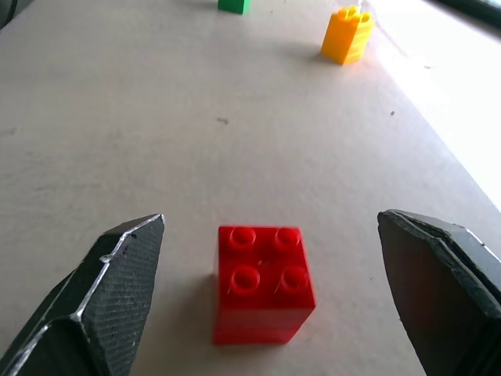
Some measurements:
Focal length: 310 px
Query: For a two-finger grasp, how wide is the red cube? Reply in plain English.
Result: The red cube: about 0.031 metres.
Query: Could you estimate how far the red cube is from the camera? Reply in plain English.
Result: Roughly 0.098 metres.
